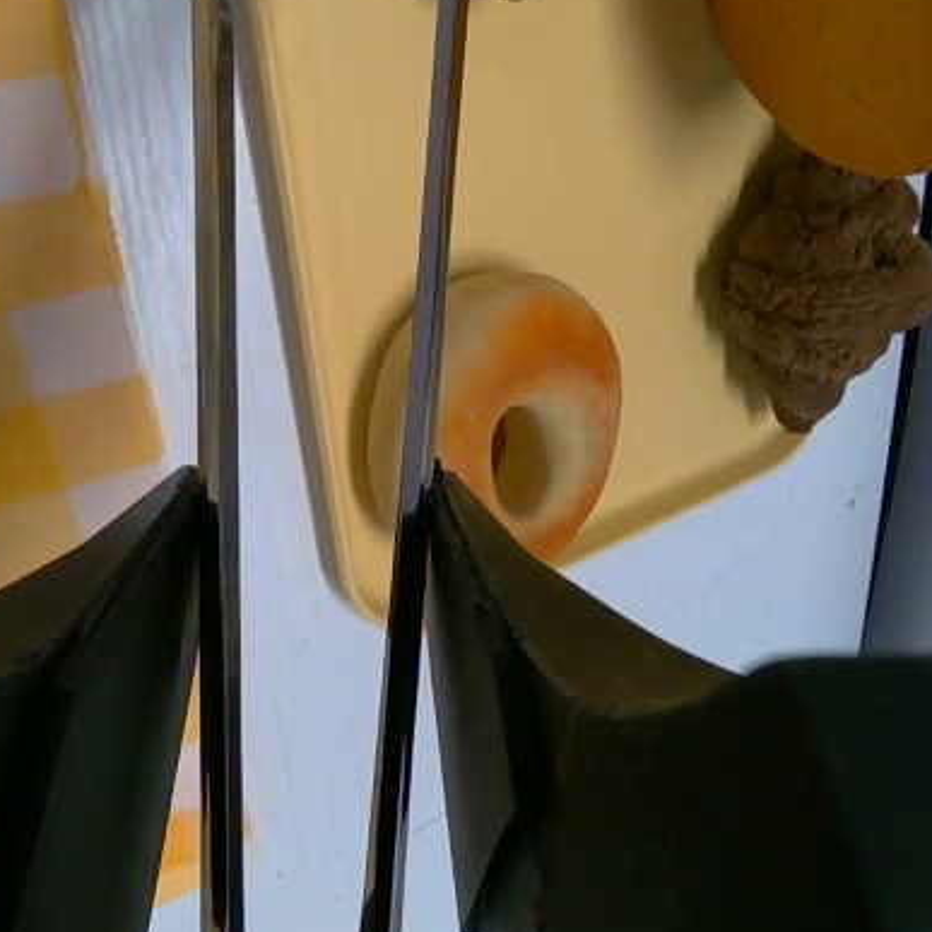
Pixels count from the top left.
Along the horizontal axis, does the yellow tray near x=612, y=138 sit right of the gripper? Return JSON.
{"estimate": true}

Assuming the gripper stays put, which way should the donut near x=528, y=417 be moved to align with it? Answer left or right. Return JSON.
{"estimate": "left"}

